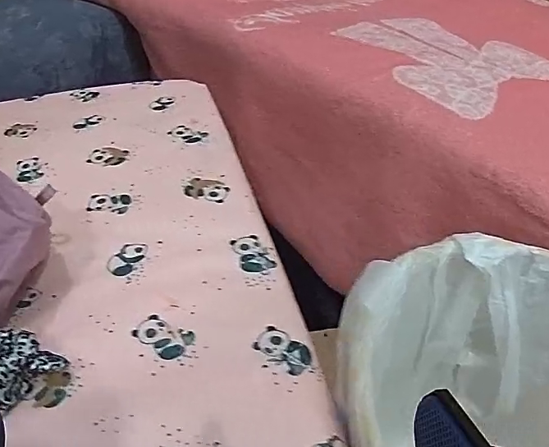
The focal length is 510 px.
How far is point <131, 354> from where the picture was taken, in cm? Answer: The depth is 27.1 cm.
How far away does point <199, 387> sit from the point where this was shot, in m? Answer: Maybe 0.259 m.
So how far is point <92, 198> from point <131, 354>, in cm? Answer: I get 15.3 cm.
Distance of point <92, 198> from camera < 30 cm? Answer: No
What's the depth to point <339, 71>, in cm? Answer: Estimated at 48.4 cm.
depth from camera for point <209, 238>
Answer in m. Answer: It's roughly 0.348 m from the lens.
